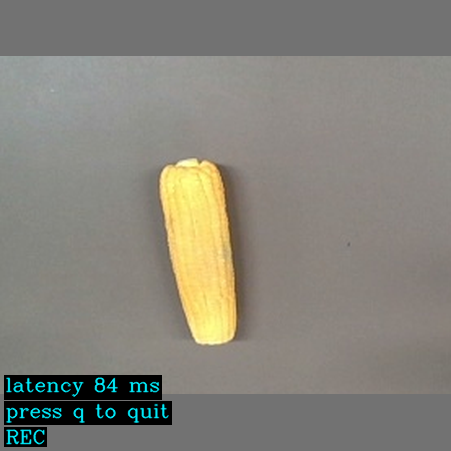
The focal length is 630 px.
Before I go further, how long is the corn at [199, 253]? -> 6.0 inches.
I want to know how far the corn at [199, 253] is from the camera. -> 19.7 inches.
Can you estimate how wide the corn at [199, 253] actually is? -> 1.9 inches.
